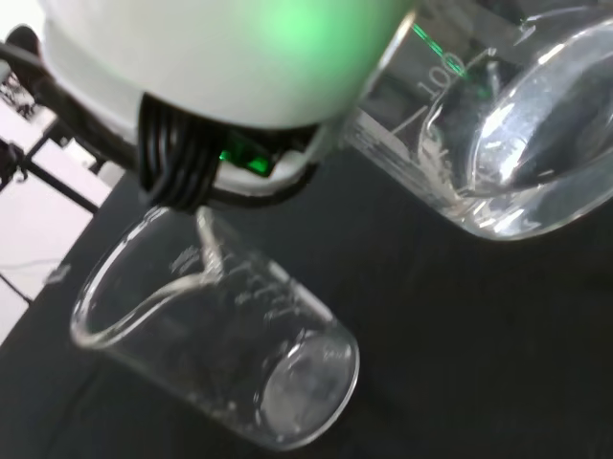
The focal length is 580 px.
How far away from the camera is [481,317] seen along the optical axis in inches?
8.96

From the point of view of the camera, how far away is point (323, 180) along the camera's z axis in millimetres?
376

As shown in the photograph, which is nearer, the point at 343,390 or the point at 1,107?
the point at 343,390

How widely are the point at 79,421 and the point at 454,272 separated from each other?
26.1cm

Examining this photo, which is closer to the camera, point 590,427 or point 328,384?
point 590,427

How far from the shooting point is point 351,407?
239mm

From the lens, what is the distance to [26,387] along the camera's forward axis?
45.5 cm

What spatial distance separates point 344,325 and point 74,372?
0.242m

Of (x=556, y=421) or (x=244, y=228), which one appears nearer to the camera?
(x=556, y=421)

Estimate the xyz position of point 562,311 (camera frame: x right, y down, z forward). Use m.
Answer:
(0.089, 0.029, 0.208)

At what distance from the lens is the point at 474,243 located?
0.255 metres

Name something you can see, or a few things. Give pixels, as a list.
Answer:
- held beaker (499, 144)
- standing beaker (225, 336)

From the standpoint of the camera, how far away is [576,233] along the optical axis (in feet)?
0.739

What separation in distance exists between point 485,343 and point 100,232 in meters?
0.458

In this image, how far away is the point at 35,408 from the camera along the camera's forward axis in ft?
1.382

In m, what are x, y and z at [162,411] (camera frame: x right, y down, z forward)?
(-0.080, 0.099, 0.321)

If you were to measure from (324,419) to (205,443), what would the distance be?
7.3 cm

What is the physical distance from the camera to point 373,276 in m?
0.283
